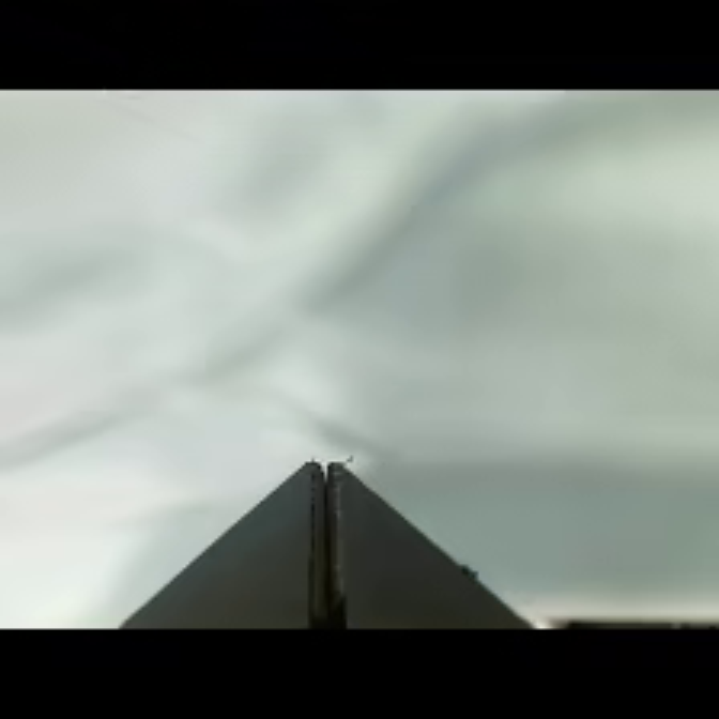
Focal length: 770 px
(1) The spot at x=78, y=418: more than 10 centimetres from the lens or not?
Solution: Yep.
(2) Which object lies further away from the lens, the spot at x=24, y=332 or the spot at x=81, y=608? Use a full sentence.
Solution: When the spot at x=24, y=332 and the spot at x=81, y=608 are compared by camera distance, the farther is the spot at x=81, y=608.
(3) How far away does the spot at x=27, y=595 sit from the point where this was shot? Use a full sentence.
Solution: Relative to the camera, the spot at x=27, y=595 sits at a depth of 23.7 centimetres.
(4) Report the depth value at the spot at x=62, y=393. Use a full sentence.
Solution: The distance between the lens and the spot at x=62, y=393 is 22.3 centimetres.
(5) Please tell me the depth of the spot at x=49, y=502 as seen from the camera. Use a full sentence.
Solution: From the viewpoint of this photo, the spot at x=49, y=502 is 23.0 centimetres away.
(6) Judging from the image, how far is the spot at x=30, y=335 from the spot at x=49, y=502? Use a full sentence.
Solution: The distance of the spot at x=30, y=335 from the spot at x=49, y=502 is about 5.2 centimetres.
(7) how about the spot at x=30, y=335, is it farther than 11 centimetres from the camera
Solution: Yep.
